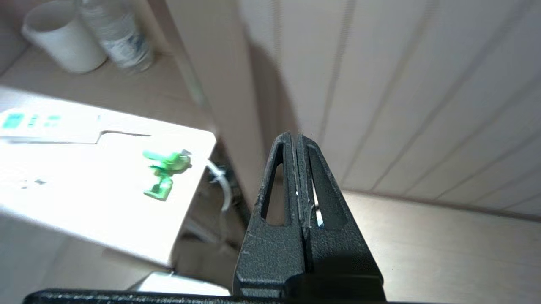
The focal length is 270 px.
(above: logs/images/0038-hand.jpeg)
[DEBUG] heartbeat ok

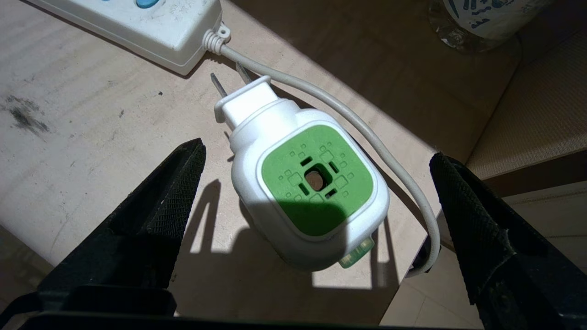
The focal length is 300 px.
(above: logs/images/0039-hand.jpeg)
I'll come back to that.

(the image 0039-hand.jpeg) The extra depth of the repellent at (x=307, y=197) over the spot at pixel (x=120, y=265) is 4.2 centimetres.
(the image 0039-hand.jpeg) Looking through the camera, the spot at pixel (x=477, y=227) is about 8.3 centimetres away.
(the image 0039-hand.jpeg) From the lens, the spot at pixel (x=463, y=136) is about 22.6 centimetres away.
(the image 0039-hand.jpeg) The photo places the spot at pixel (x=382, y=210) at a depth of 11.0 centimetres.
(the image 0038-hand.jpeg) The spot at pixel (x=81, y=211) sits 40.8 centimetres from the camera.
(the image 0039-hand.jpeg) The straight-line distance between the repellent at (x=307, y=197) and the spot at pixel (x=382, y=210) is 2.9 centimetres.
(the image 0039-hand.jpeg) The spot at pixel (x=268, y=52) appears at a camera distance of 22.1 centimetres.
